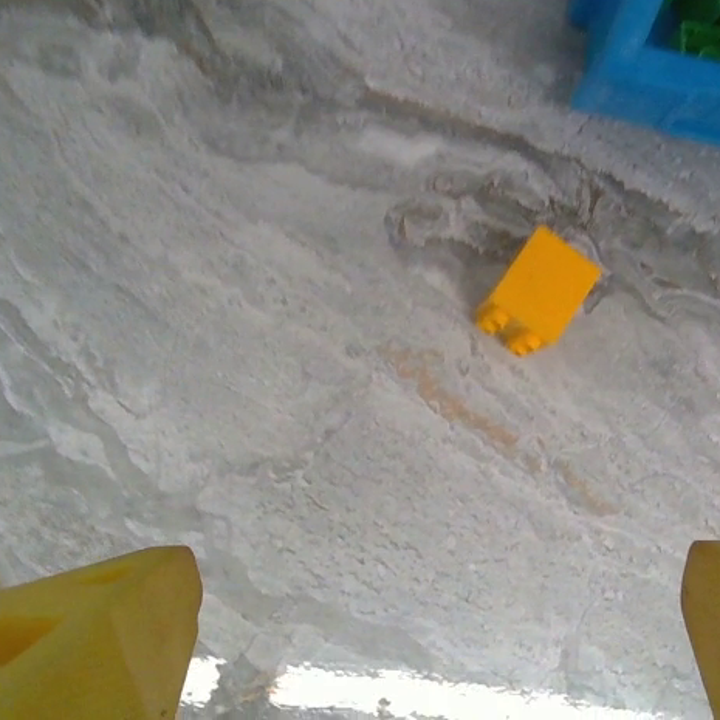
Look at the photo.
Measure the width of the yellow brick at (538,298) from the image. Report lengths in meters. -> 0.031
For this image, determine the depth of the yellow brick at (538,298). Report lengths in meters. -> 0.240
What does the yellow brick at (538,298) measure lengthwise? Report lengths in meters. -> 0.048
